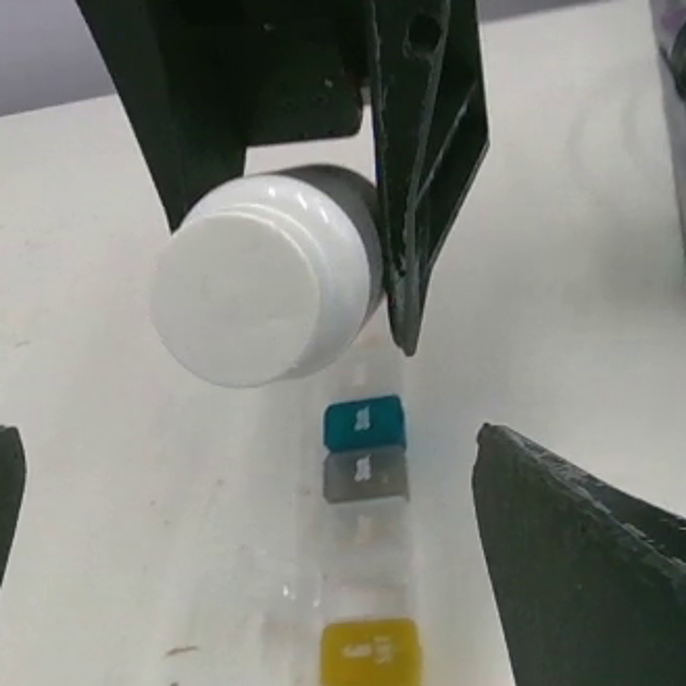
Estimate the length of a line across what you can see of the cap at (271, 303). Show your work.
Actual size: about 4.7 cm
Edges: (250, 177), (284, 380)
Size in the image = sqrt((284 - 250)^2 + (380 - 177)^2) = 206 px
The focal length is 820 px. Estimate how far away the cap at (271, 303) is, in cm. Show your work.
Distance = focal length * actual size / size in the image = 820 * 4.7 / 206 = 18.7 cm
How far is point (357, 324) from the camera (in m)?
0.188
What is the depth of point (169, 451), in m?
0.464
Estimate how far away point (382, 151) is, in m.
0.202
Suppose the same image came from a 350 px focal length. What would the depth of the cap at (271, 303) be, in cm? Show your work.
Distance = focal length * actual size / size in the image = 350 * 4.7 / 206 = 8.0 cm
